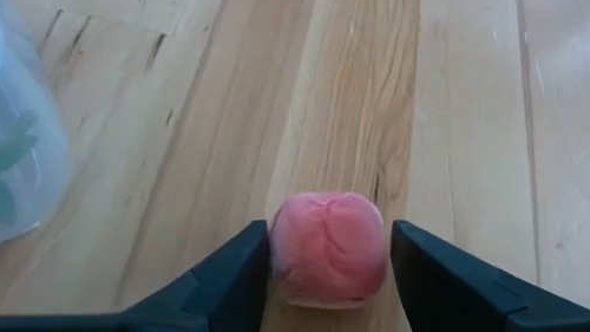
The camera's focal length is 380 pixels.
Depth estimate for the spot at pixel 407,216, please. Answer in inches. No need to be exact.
Maybe 5 in.
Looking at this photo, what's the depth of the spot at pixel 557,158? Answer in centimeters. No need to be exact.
14 cm, roughly.
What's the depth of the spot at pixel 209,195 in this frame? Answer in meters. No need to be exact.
Roughly 0.12 m.
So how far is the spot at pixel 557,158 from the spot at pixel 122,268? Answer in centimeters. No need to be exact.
That's roughly 15 cm.
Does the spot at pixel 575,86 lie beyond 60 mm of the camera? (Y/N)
Y.
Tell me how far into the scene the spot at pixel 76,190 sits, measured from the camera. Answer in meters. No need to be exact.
That's 0.11 m.
